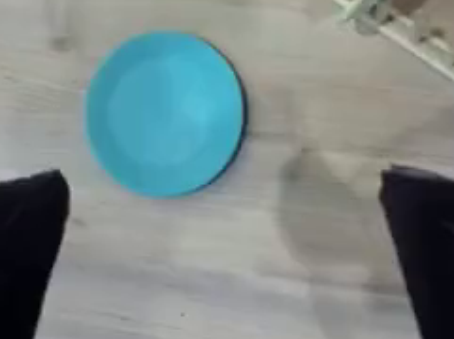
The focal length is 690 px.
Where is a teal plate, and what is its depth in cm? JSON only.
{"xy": [166, 96], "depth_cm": 48.0}
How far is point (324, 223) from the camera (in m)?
0.46
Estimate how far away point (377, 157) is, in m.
0.45
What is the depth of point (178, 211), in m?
0.48
